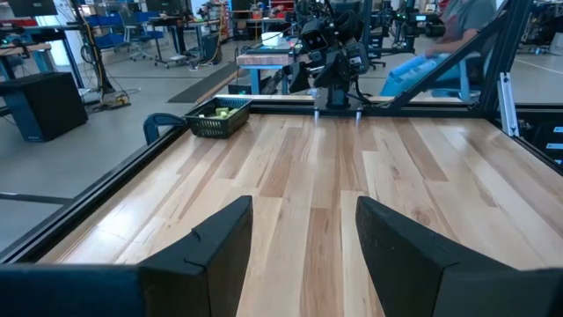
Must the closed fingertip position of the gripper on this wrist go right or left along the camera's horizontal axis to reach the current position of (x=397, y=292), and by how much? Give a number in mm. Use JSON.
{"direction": "right", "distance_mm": 21}

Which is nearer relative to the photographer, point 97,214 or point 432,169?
point 97,214

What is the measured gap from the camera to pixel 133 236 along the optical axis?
14.87 inches

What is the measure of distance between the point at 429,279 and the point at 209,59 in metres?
5.264

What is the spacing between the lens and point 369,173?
497mm

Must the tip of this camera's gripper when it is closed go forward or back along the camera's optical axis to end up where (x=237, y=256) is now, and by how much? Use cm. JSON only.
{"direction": "back", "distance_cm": 3.0}

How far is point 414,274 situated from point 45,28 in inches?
170.17

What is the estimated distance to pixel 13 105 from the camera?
8.428ft

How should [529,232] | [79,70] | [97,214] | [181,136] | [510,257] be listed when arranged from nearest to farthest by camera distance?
[510,257] < [529,232] < [97,214] < [181,136] < [79,70]

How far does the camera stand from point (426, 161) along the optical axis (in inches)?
20.66

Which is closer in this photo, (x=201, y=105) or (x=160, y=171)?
(x=160, y=171)

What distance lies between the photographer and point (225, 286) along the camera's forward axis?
0.223ft

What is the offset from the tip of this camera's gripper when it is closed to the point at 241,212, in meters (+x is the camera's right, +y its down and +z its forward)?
(-0.023, -0.003, -0.022)

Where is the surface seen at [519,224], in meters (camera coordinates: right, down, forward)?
(0.310, 0.084, 0.371)

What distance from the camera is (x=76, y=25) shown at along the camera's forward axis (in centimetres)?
337.4

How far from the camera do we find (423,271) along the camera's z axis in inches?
2.63

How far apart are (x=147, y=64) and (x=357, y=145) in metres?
5.629

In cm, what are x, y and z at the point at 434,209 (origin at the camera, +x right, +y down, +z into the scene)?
(21.6, 6.8, 40.6)

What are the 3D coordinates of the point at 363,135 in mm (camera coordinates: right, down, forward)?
(179, -59, 639)

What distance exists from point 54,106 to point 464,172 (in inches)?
137.85

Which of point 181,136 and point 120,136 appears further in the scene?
point 120,136

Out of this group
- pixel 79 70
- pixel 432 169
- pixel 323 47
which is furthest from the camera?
pixel 79 70

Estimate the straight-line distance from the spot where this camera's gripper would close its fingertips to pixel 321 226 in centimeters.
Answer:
28.6

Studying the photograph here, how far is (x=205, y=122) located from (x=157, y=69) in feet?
17.239

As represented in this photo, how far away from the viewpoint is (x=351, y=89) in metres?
0.747

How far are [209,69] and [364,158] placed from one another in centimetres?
492.6

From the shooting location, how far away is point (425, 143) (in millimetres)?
592
